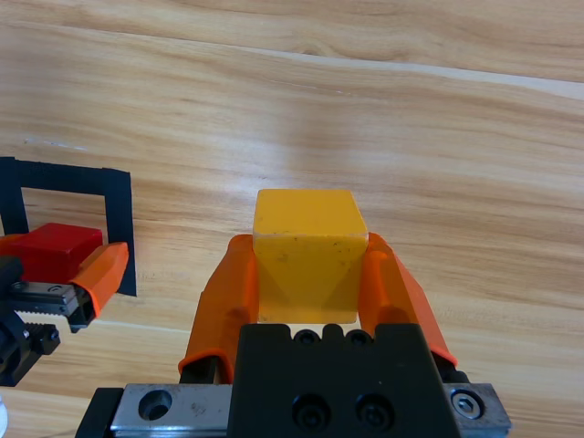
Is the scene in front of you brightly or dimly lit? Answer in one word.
Brightly
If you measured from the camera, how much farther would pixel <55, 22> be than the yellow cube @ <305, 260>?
8.9 cm
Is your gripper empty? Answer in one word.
No
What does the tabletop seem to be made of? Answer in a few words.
Light-coloured wood
